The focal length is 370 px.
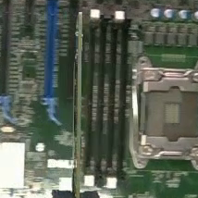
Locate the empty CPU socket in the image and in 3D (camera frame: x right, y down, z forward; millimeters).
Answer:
[172, 114], at (67, 13, 349)

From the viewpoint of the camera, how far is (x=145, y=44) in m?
0.342

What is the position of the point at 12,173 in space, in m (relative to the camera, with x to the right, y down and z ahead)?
(-0.078, 0.067, 0.328)

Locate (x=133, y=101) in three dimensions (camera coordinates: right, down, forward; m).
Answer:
(0.031, 0.002, 0.344)

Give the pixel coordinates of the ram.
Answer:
(80,102)

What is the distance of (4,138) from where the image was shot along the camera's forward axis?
33.1cm

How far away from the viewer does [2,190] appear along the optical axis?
332 millimetres

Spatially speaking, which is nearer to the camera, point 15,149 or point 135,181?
point 15,149

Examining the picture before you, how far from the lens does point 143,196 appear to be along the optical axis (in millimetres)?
352

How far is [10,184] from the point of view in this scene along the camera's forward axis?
1.078 feet

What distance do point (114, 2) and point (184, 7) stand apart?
0.067 meters

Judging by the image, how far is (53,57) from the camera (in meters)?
0.327

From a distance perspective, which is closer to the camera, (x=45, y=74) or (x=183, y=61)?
(x=45, y=74)

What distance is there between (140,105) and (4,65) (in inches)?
5.11

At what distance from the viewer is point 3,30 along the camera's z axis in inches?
12.81

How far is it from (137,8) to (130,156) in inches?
5.43

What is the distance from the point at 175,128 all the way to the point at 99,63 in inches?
3.63

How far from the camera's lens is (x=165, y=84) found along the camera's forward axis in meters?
0.341
